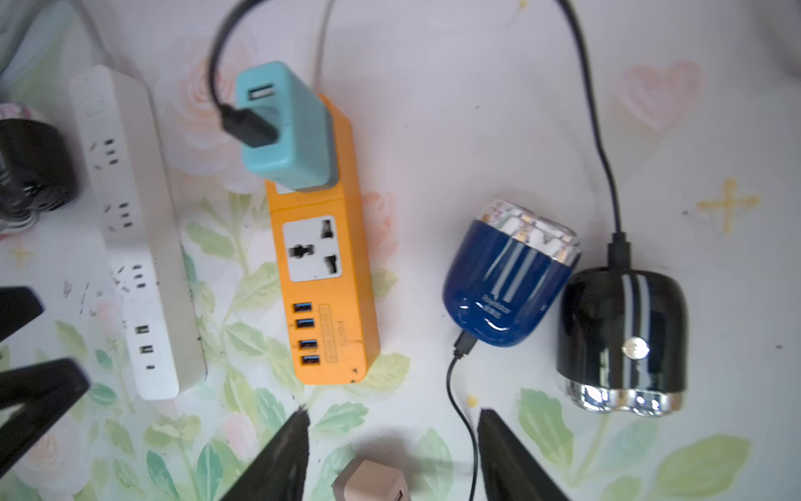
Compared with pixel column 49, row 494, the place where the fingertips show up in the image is higher.
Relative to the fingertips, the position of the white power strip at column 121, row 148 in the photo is higher.
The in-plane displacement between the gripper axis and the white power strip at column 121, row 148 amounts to 0.193m to the left and 0.067m up.
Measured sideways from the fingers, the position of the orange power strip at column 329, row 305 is 0.040m to the left.
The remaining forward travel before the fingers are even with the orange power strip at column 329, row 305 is 0.079m.
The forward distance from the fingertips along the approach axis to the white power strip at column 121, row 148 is 0.145m.
